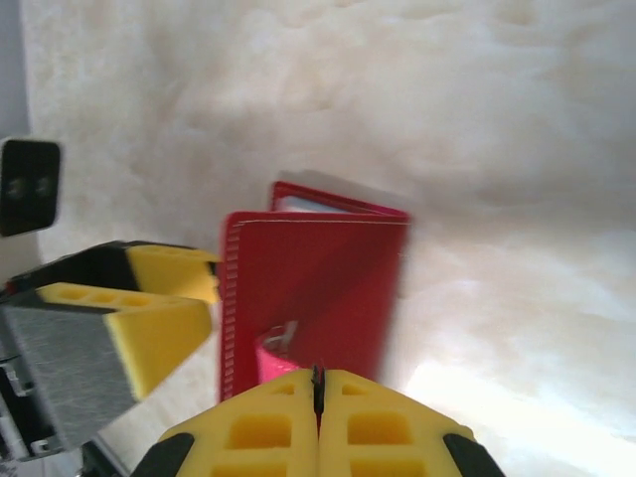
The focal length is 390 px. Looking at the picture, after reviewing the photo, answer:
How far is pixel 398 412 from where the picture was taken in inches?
2.73

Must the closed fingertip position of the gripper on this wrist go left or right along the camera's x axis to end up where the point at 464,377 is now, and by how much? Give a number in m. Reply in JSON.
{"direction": "right", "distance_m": 0.058}

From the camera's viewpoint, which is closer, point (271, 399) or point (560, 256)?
point (271, 399)

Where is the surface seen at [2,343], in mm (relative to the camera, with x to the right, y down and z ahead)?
(-113, 36, 138)

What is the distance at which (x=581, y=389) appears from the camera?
0.426 ft

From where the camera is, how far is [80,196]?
402mm

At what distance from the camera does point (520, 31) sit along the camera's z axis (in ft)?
0.426

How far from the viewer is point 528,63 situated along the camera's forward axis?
0.130m

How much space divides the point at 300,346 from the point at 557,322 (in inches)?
3.53

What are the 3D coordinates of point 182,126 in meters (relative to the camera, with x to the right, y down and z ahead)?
(-0.093, -0.079, 0.266)

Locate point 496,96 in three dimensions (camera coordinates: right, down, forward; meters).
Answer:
(0.063, -0.052, 0.137)

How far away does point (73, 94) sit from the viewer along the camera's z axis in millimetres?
386

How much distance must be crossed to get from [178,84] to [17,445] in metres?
0.219

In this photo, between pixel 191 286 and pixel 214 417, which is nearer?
pixel 214 417

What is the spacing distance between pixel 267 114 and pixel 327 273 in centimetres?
10.9

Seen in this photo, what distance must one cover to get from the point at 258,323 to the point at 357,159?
0.290ft

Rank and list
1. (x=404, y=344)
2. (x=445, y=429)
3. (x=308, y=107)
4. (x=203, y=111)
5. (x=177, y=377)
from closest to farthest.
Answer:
(x=445, y=429)
(x=404, y=344)
(x=308, y=107)
(x=203, y=111)
(x=177, y=377)

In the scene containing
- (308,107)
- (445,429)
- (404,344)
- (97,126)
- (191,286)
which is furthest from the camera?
(97,126)

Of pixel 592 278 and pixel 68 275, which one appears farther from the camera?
pixel 68 275

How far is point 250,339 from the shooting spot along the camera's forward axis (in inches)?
5.09

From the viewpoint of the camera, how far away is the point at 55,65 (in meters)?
0.409

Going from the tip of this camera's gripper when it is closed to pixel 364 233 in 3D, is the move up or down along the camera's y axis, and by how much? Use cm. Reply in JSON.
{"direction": "up", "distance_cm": 3.9}

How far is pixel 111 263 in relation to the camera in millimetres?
219

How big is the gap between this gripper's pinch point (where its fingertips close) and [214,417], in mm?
32

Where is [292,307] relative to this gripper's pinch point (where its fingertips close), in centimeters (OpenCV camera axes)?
(-1.0, -1.3, 4.4)

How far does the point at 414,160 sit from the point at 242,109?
0.372 ft

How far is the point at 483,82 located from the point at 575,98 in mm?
30
